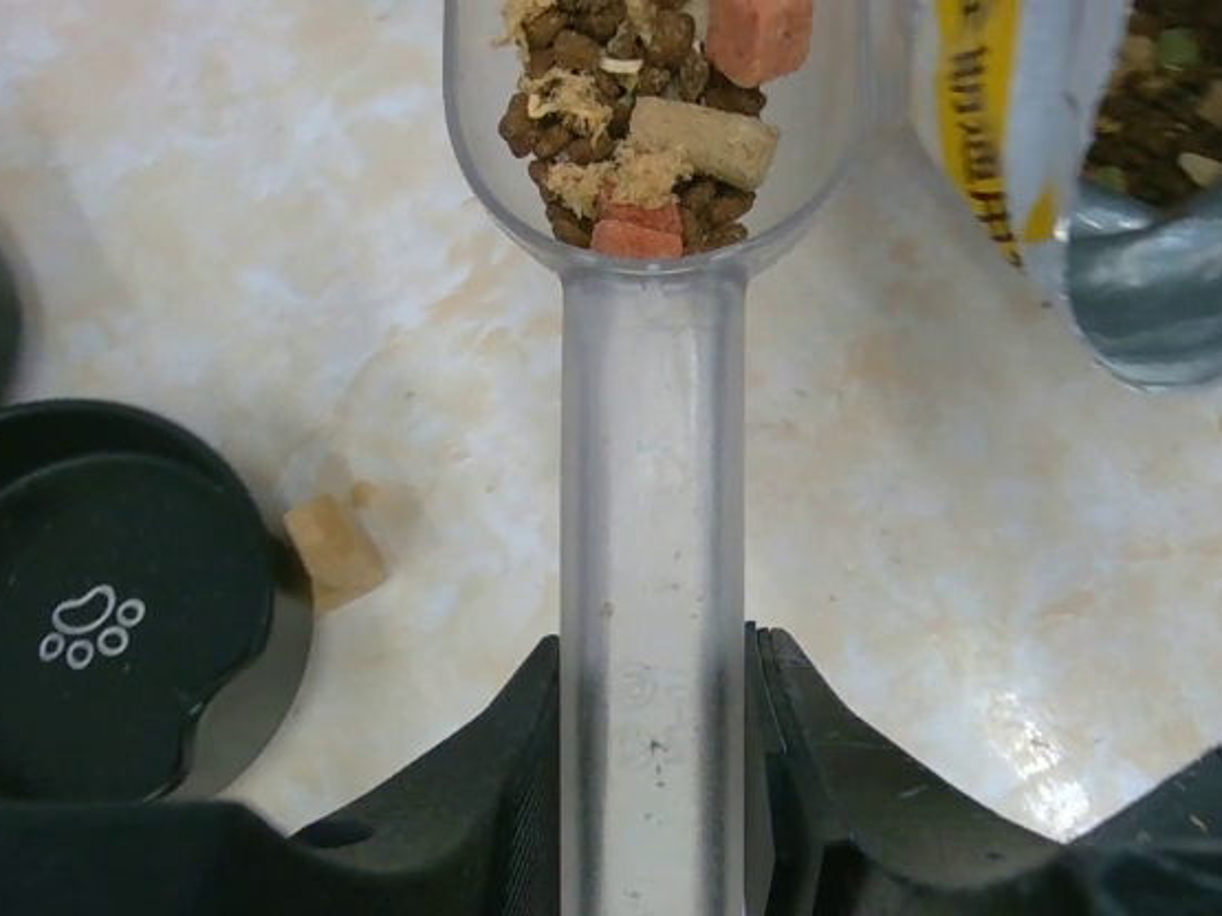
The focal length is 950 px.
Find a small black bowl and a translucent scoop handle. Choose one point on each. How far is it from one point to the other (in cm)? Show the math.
Small black bowl: pixel (53, 637), depth ≈ 29.0 cm
Translucent scoop handle: pixel (650, 324), depth ≈ 12.4 cm
Gap across the image ≈ 19.7 cm
Depth gap = 29.0 - 12.4 = 16.6 cm
Distance = sqrt(gap across the image^2 + depth gap^2) = sqrt(19.7^2 + 16.6^2) = 25.8 cm
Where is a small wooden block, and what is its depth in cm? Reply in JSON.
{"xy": [333, 544], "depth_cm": 28.3}
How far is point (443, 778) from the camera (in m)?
0.091
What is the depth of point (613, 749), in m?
0.119
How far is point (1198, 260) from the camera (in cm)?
21.6
